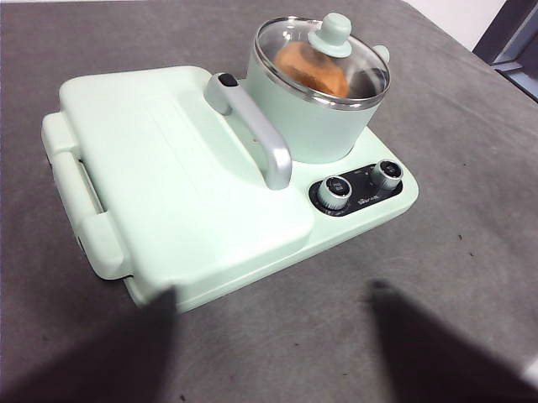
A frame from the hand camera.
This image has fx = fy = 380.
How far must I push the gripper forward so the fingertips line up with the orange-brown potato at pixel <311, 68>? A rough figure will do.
Approx. 33 centimetres
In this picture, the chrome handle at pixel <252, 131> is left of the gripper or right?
Left
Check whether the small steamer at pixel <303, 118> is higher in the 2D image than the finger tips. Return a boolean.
True
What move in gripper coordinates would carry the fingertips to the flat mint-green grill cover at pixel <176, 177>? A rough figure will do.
Left: 9 centimetres; down: 3 centimetres; forward: 22 centimetres
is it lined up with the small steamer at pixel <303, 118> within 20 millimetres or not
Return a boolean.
False
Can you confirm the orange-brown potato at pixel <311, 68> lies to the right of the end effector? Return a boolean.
True
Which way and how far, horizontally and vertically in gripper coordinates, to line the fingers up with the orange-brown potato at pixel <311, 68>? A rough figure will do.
Right: 4 centimetres; up: 6 centimetres
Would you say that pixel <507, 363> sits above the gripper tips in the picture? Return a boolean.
False
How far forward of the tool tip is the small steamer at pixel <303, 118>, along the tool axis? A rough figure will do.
Approx. 29 centimetres
